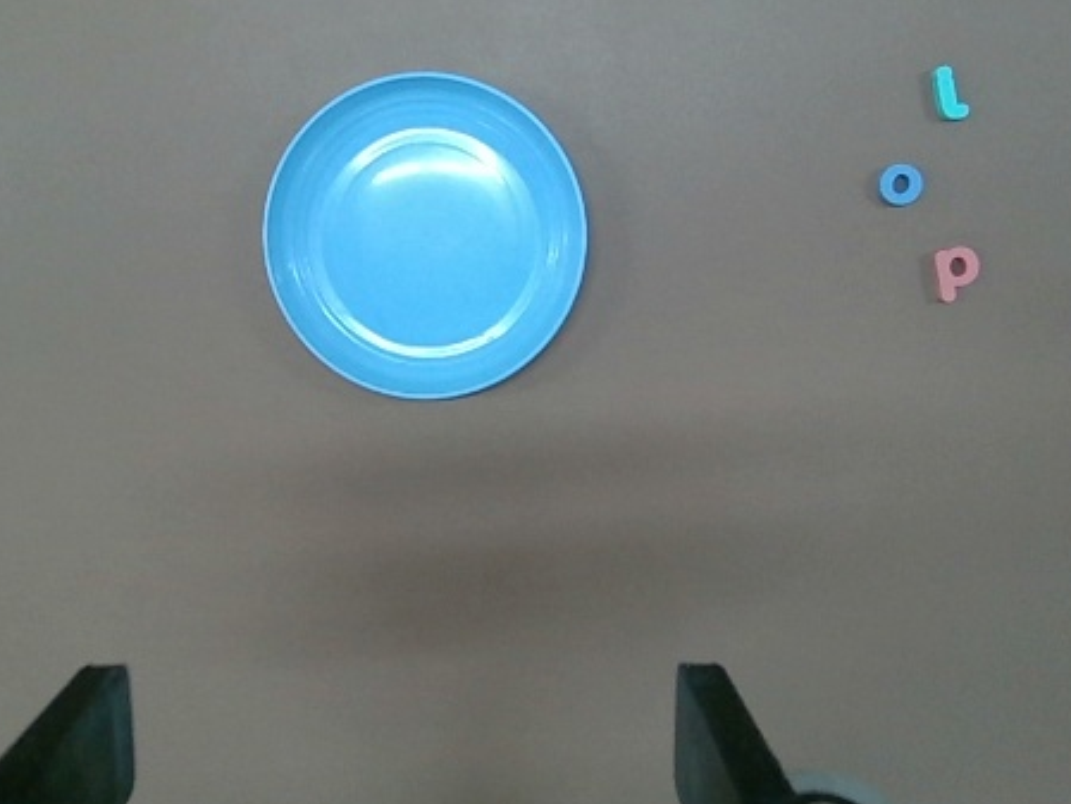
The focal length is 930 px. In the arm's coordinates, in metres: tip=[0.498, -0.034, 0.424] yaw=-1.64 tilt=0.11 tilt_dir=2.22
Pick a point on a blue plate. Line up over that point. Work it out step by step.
Blue plate: pixel (423, 227)
Where the gripper would land: (505, 327)
Gap right in the picture ≈ -0.050 m
Gap up in the picture ≈ 0.062 m
Picture right, in the arm's axes = (cos(yaw), sin(yaw)) = (cos(-1.64), sin(-1.64)) = (-0.069, -0.998)
Picture up, in the arm's axes = (-sin(yaw), cos(yaw)) = (0.998, -0.069)
Move = gap right * picture right + gap up * picture up = -0.050 * (-0.069, -0.998) + 0.062 * (0.998, -0.069) = (0.065, 0.046) m
New position = tip + move = (0.498, -0.034) + (0.065, 0.046) = (0.563, 0.012) m
Length of the move = sqrt(0.065^2 + 0.046^2) = 0.080 m
Lined up before the move (within 0.02 m)? 0.080 >= 0.02, so no
